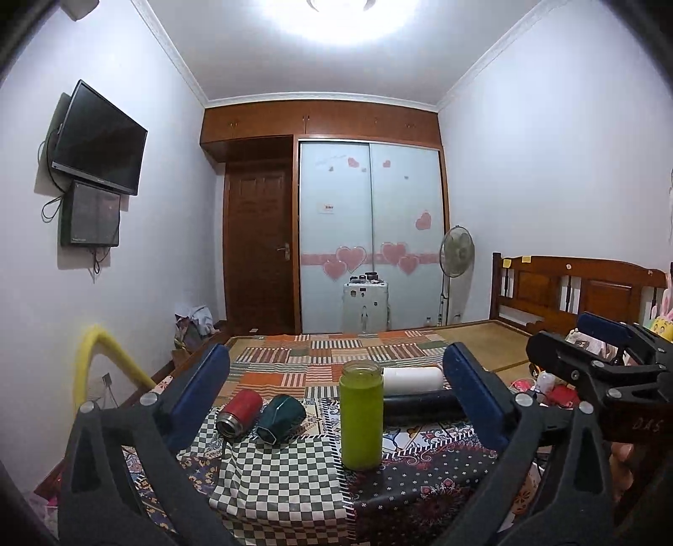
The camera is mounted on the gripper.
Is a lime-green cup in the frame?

yes

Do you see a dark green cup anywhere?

yes

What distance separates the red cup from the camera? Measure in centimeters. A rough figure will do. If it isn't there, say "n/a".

39

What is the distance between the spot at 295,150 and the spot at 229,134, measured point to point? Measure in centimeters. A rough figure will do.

74

